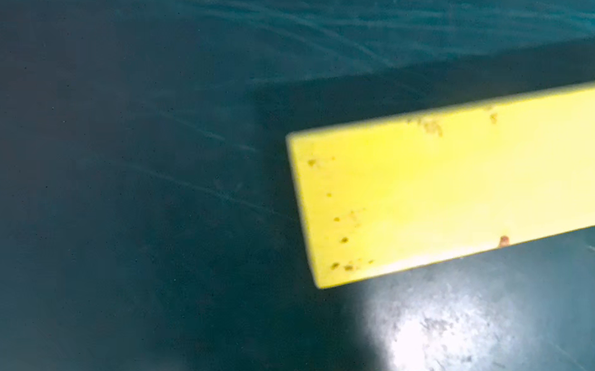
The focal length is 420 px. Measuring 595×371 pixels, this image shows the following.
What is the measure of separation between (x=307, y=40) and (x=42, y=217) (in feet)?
0.201

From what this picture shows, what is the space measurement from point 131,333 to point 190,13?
0.064 metres

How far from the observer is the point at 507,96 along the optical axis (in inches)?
3.61

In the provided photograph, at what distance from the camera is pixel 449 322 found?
0.101 metres

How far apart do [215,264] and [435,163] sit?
52 millimetres

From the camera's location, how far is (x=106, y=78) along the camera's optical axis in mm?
87

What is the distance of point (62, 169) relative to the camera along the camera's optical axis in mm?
90

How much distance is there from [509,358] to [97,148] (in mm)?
111

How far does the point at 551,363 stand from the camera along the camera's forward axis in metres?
0.106

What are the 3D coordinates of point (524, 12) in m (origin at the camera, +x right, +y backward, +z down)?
(0.050, -0.089, -0.035)

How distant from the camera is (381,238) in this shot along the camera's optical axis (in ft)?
0.270

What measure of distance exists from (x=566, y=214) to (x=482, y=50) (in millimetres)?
39

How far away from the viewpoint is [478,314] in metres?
0.101

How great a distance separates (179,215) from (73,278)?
0.96 inches

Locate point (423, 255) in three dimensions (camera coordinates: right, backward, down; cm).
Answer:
(2.7, -8.3, 1.4)

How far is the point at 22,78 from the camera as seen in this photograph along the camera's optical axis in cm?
8.6

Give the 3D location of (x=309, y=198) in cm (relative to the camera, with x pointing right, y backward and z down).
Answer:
(0.3, -8.1, 0.3)

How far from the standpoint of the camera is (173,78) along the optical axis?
8.8 centimetres
